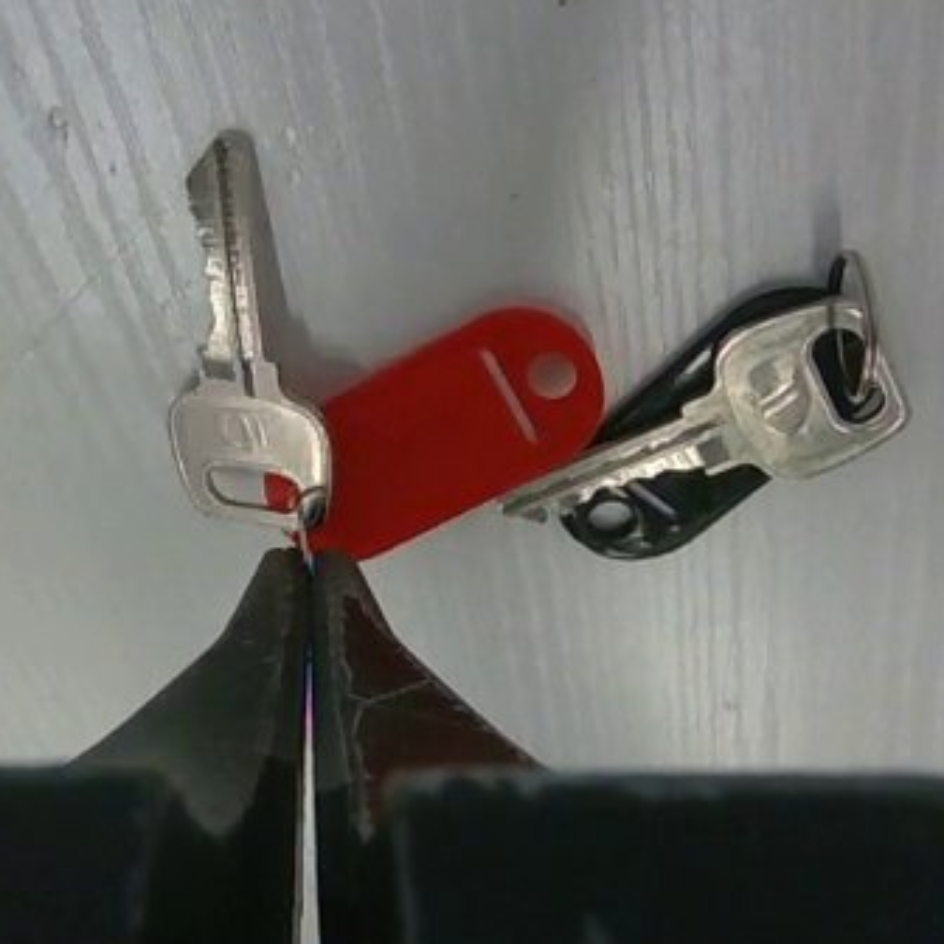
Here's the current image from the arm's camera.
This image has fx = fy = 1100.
**If the gripper were directly over the red tag at x=498, y=400 but should be over the silver key at x=765, y=414, which way should it shift to correct the error, left or right?**
right

**Suppose a toss meant for the red tag at x=498, y=400 hit the silver key at x=765, y=414 instead. Did it go wide to the left or right of the target, as seen by the camera?**
right

